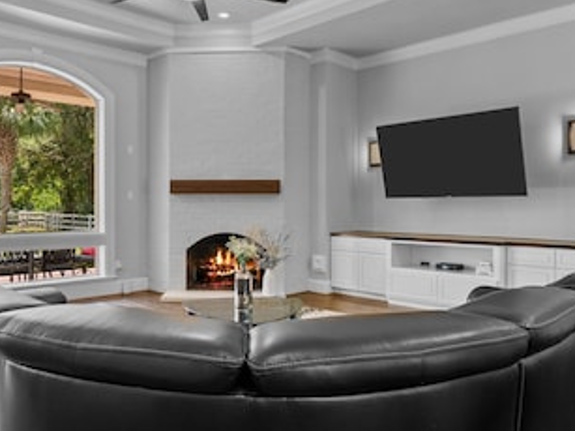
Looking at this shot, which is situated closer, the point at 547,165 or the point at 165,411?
the point at 165,411

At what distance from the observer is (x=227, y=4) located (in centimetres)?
616

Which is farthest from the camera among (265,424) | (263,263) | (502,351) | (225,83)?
(225,83)

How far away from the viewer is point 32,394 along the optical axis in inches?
56.5

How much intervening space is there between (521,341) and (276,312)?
2.50 m

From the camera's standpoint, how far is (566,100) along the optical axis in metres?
6.16

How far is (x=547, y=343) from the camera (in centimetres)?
177

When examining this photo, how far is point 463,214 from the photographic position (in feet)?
22.7

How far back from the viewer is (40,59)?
6.23 metres

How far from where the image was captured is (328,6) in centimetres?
611

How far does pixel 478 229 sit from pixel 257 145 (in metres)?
2.80

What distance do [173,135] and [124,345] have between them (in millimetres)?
5895

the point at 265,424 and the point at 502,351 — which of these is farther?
the point at 502,351

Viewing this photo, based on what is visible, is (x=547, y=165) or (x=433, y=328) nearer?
(x=433, y=328)

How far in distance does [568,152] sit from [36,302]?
5773mm

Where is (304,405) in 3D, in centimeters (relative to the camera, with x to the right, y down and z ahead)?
(3, 43, 129)

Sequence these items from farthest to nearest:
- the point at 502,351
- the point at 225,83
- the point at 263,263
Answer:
the point at 225,83 > the point at 263,263 > the point at 502,351

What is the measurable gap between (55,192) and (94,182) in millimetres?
587

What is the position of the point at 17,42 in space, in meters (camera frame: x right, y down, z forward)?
(-3.00, -1.92, 6.02)

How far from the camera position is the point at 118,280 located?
705 cm

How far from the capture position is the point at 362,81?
25.8ft

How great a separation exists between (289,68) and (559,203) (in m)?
3.44

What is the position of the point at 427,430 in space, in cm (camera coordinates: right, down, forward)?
(33, 52, 141)
